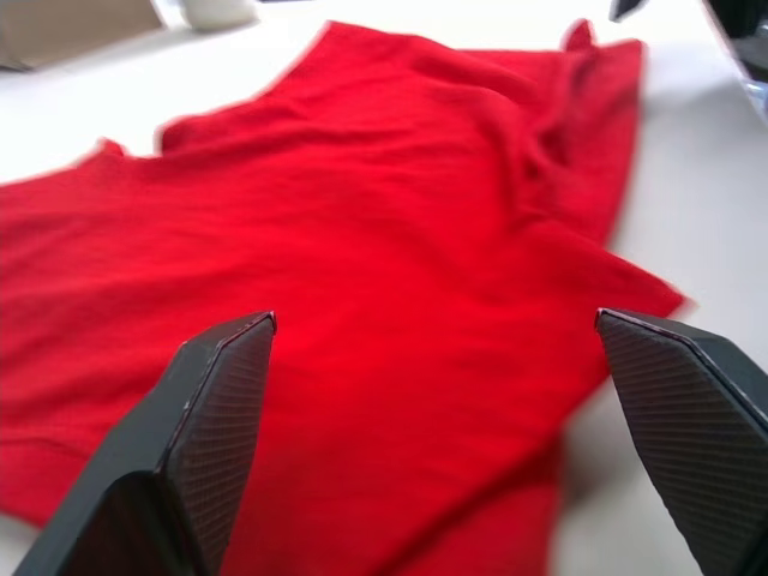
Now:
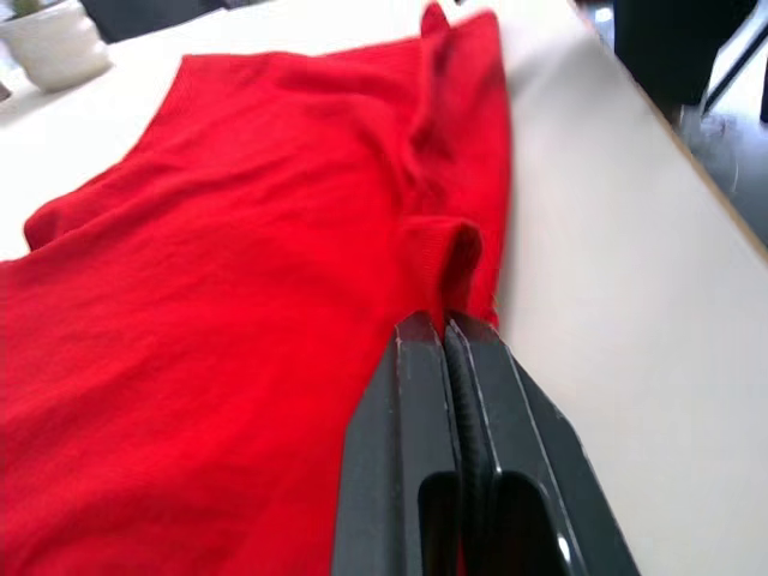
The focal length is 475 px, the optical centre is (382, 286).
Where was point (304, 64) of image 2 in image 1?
[440, 52]
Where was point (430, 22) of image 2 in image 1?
[575, 39]
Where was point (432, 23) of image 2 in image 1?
[577, 41]
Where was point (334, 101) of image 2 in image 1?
[464, 91]
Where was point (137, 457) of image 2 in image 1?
hidden
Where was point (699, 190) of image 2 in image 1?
out of view
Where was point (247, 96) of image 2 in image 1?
[381, 71]
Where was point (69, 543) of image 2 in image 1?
hidden
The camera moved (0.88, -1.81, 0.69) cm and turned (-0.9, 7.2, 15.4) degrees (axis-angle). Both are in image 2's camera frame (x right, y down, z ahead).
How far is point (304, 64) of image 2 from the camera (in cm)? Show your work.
Same point in image 1: (440, 52)
Lens distortion: small
Without the rotation = (440, 52) rotated by (0.9, -7.2, -15.4) degrees = (315, 43)
Shift in y = 43 - 64 = -21 px
Pixels from centre = 43 - 286 = -243 px
Depth = (focal length * move down - pixels from centre * move ahead) / shift = (475 * (-1.81) - (-243) * 0.69) / (-21) = (-859.75 - (-167.67)) / (-21) = -692.08 / (-21) = 33.0 cm
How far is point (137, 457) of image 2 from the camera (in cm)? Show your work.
Same point in image 1: hidden, so can't triangulate
Depth by eye: about 13.0 cm
